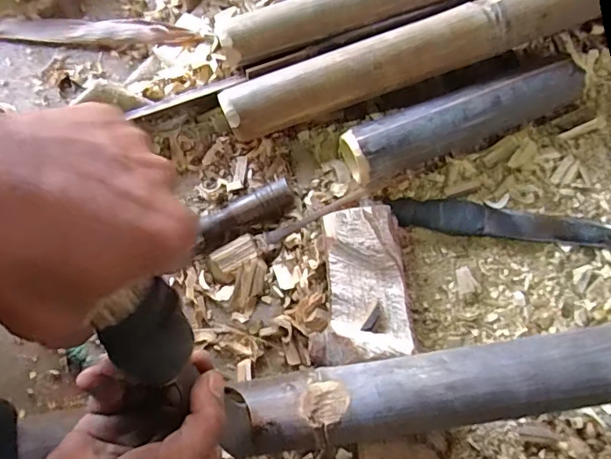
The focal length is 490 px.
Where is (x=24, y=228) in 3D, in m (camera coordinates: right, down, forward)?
(-0.099, 0.000, 0.173)

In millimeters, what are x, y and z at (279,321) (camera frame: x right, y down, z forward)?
(-24, 88, 464)

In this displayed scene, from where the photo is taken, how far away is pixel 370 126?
1.527 ft

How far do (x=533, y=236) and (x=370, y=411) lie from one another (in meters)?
0.257

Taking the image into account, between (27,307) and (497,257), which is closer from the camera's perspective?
(27,307)

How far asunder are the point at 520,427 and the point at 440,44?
37.0 centimetres

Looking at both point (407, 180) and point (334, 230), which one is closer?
point (334, 230)

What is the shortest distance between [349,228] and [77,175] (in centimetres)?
28.5

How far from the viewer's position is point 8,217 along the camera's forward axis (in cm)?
16.9

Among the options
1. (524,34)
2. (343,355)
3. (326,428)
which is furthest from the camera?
(524,34)

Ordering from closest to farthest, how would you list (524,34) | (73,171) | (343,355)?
(73,171)
(343,355)
(524,34)

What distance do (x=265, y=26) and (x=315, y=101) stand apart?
0.088 m

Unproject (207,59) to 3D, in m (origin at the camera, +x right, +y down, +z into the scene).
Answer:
(-0.104, -0.180, 0.519)

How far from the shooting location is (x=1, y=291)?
181 mm

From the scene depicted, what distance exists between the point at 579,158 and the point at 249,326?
1.273ft

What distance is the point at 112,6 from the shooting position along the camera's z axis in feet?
1.854

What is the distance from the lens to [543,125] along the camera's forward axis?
531 millimetres

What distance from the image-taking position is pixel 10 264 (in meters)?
0.176

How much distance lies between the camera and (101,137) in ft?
0.678

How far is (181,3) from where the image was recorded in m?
0.560

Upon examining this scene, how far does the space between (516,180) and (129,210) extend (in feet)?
1.419

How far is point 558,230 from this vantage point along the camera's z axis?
0.496 m

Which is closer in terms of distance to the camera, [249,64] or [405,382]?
[405,382]
